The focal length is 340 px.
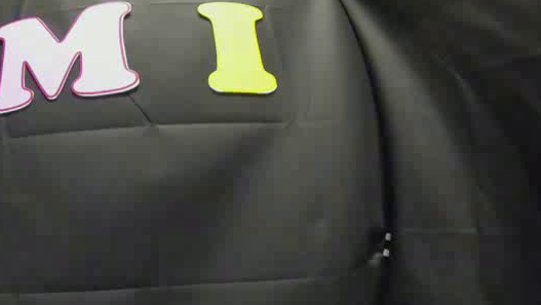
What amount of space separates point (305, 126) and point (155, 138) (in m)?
0.343

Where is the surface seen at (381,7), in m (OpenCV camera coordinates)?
(0.340, -0.479, 0.837)

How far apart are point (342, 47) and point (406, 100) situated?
238 mm

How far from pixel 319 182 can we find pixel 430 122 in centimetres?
31.7

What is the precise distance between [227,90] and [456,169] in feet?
1.780

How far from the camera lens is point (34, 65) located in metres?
0.633

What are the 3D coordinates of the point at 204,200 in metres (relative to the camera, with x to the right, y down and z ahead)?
(-0.135, 0.113, 0.676)

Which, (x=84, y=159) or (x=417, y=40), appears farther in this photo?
(x=417, y=40)

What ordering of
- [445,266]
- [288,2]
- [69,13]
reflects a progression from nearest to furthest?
1. [445,266]
2. [69,13]
3. [288,2]

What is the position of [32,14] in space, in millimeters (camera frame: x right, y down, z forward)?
(-569, -471, 666)

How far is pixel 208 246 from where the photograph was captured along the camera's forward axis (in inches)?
25.70

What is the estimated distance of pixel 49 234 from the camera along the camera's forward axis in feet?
1.799

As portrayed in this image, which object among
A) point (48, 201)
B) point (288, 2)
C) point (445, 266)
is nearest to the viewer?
point (48, 201)

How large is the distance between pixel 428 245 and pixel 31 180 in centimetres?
88.0

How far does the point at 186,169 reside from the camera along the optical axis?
0.681 m

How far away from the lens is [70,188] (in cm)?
59.0

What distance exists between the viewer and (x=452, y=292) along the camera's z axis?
1.963 ft

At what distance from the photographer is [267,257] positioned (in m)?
0.687

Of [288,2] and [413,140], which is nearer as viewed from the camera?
[413,140]

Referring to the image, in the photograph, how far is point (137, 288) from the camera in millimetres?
580

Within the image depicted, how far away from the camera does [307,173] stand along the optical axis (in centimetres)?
76.7

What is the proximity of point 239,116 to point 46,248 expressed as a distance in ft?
1.732

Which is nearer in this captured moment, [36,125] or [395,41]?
[36,125]
